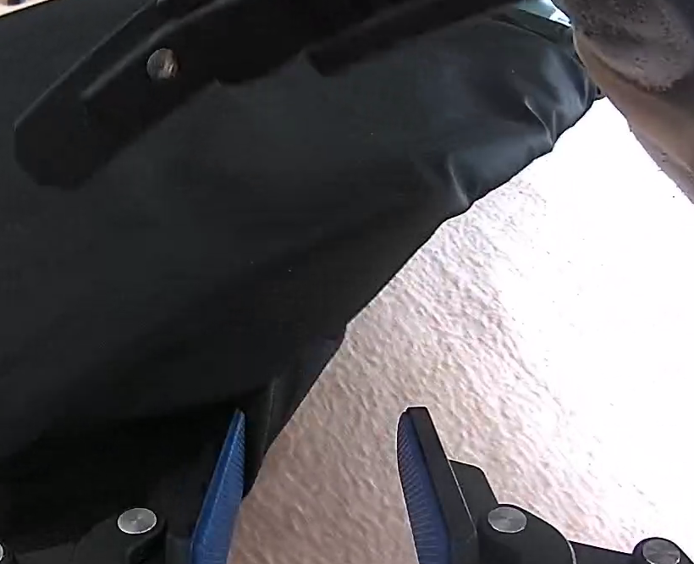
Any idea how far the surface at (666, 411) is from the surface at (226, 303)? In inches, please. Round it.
7 in.
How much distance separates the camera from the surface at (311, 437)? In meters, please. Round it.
0.13 m.
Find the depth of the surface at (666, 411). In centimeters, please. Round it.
17 cm.
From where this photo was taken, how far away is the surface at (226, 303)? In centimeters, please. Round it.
15 cm.
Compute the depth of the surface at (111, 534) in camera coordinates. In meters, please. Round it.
0.07 m.
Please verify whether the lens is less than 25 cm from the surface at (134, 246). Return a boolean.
True
